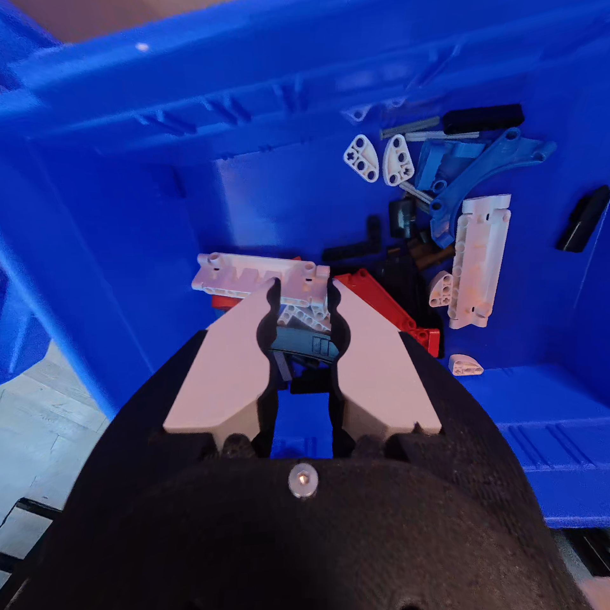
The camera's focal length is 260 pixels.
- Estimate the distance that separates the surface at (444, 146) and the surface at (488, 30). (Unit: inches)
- 2.6 inches
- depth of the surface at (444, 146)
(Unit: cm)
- 13.3 centimeters
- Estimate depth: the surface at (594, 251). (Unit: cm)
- 16.5 centimeters
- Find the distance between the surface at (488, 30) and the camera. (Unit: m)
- 0.071 meters
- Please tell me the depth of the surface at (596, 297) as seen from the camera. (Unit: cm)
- 16.9 centimeters
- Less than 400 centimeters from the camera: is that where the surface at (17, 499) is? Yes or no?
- yes
